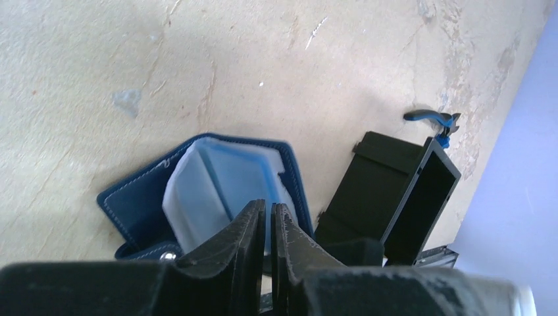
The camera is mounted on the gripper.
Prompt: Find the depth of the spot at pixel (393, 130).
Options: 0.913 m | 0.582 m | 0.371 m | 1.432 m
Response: 0.371 m

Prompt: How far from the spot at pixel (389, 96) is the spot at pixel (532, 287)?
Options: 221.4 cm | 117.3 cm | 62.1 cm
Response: 62.1 cm

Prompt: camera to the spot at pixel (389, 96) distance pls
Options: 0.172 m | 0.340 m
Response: 0.340 m

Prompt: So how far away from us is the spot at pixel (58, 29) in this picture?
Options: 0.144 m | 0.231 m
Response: 0.144 m

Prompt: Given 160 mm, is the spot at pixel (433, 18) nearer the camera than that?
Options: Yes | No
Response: No

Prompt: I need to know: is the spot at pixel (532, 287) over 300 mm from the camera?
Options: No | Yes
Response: Yes

